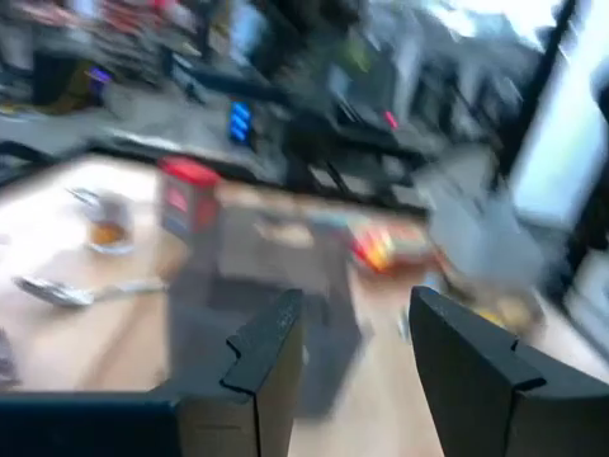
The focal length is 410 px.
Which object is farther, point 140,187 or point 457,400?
point 140,187

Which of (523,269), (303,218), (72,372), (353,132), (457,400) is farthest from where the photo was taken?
(353,132)

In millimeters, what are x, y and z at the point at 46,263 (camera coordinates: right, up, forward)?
(-246, -33, 399)

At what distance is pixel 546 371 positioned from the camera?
6.1cm

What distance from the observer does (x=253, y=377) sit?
0.062 metres

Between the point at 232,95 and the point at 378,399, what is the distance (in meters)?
1.055

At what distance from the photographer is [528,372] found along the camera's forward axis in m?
0.061

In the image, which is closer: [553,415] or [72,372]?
[553,415]

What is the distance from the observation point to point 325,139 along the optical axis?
27.98 inches

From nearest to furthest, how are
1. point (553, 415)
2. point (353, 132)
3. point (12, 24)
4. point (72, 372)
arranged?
point (553, 415) < point (72, 372) < point (353, 132) < point (12, 24)

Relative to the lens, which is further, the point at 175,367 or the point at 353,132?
the point at 353,132

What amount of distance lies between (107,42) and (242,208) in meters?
4.394

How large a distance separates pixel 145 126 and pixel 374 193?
421.6cm

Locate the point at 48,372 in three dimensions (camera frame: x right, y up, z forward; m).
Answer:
(-0.174, -0.098, 0.284)

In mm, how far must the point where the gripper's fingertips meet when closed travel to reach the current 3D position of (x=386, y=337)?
316

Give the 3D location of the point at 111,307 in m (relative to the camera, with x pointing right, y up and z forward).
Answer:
(-0.167, -0.068, 0.359)

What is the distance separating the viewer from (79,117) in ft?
14.181

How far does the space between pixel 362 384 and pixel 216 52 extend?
1.154 meters

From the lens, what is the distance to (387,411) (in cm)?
31.4

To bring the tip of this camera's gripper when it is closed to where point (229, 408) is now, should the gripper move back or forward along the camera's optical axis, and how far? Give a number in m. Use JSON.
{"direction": "back", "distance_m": 0.061}

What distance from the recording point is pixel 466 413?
7.3 centimetres

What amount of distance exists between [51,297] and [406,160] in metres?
1.049

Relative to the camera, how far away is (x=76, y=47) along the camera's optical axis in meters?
3.979

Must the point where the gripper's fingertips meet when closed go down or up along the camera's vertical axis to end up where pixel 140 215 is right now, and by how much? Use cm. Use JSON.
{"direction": "up", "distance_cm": 3.7}

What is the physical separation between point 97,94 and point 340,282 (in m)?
4.592

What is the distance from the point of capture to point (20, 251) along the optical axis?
1.337 feet

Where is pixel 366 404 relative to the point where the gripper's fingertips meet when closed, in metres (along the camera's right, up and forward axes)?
(0.034, -0.117, 0.207)
